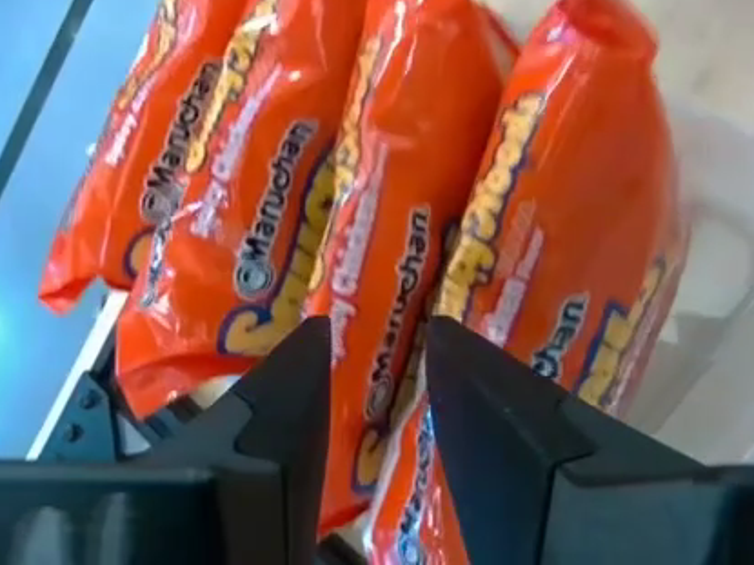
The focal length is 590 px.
| the packet at (129, 191) left-right offset from the gripper axis (mm) | 64 left |
| the packet at (129, 191) offset from fingertips along pointing direction (mm) | 55 |
